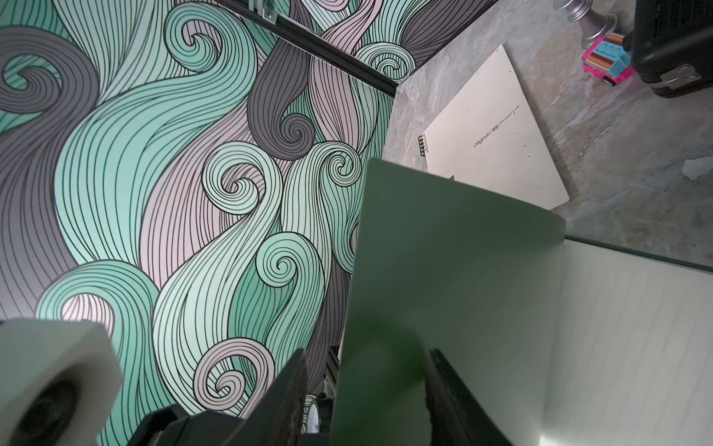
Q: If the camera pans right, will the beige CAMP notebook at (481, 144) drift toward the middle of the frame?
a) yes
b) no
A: a
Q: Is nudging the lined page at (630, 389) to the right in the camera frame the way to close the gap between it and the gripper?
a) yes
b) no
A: b
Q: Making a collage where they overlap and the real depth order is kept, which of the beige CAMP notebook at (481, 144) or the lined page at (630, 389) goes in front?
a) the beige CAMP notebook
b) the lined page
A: b
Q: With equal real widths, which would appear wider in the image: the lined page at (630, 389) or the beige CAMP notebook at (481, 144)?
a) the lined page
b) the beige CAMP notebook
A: a
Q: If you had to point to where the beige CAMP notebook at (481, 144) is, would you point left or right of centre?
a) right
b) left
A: a
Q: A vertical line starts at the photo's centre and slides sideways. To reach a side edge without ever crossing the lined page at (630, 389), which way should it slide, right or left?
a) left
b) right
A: a
